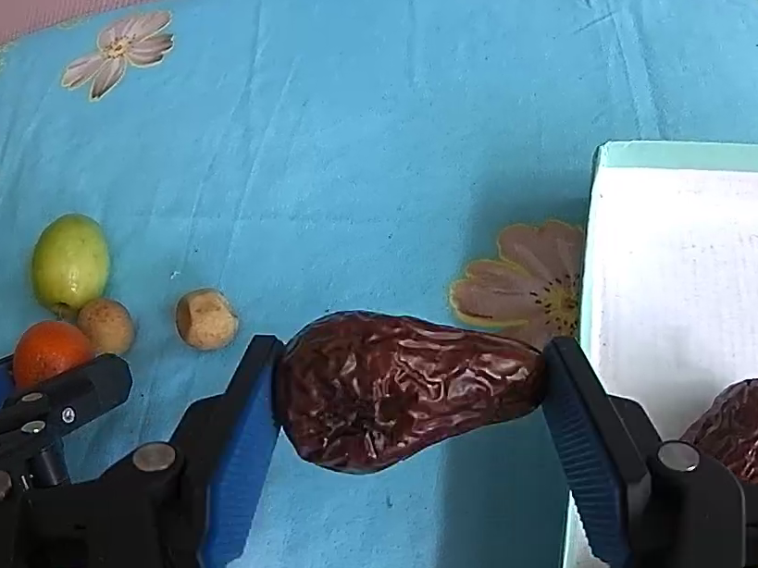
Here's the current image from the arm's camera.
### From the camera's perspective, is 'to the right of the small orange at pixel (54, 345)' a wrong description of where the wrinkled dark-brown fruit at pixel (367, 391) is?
no

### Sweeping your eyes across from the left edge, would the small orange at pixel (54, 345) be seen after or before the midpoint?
before

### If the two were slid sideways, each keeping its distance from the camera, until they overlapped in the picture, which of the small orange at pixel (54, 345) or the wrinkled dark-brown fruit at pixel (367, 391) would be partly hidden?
the small orange

